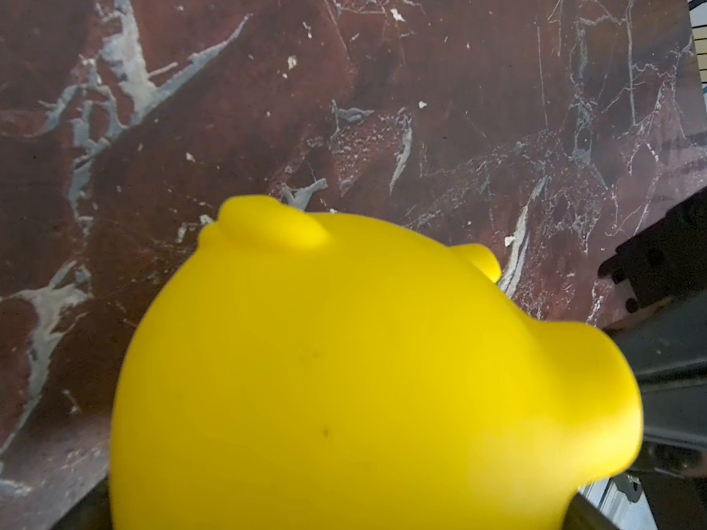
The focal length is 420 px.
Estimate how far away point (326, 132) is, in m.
0.18
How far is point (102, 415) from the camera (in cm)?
13.7
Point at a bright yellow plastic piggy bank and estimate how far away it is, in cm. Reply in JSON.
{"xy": [364, 432], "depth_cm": 6.7}
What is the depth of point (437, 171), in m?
0.22
